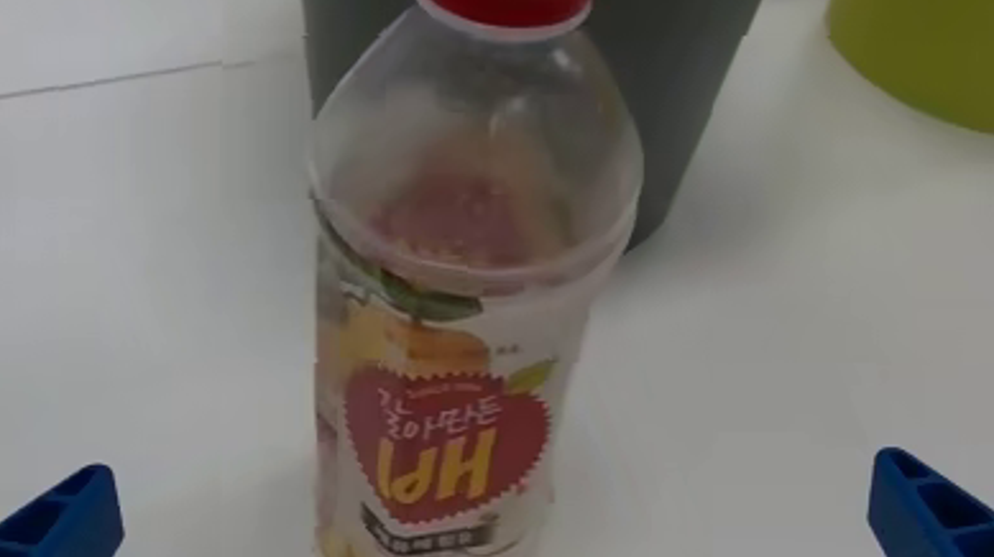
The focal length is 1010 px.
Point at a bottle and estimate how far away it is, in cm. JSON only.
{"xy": [468, 203], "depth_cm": 18.6}
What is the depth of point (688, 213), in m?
0.430
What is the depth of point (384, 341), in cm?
20.7
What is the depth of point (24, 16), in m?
0.469
